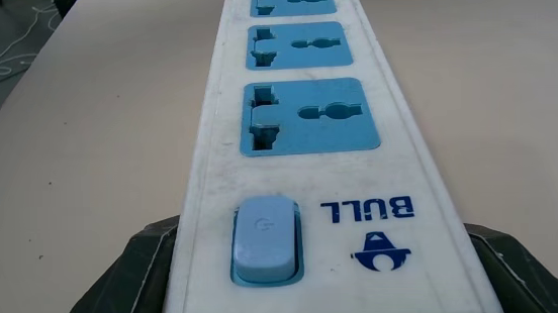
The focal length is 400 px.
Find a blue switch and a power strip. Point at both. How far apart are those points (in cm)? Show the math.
Blue switch: at (267, 241), depth ≈ 6.6 cm
Power strip: at (328, 279), depth ≈ 6.5 cm
Offset across the image ≈ 1.2 cm
Depth offset = 6.6 − 6.5 = 0.1 cm
Straight-line distance = √(offset across the image² + depth offset²) = √(1.2² + 0.1²) = 1.2 cm
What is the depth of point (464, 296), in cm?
6.3
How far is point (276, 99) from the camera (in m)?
0.104
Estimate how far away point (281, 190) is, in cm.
7.9
